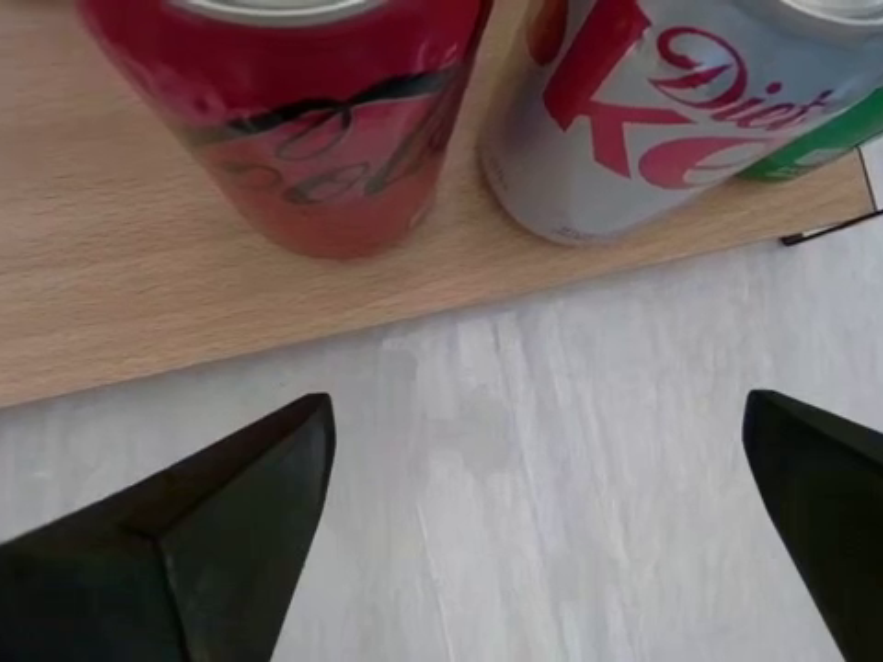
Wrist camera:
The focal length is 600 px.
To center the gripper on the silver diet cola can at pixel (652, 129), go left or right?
Right.
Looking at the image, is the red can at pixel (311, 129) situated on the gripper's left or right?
Left.
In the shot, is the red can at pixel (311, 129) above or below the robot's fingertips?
Above.
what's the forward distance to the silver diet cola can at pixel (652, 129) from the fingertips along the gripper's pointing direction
2.5 centimetres.
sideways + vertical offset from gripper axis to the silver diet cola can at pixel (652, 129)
Right: 2.1 centimetres; up: 5.2 centimetres.
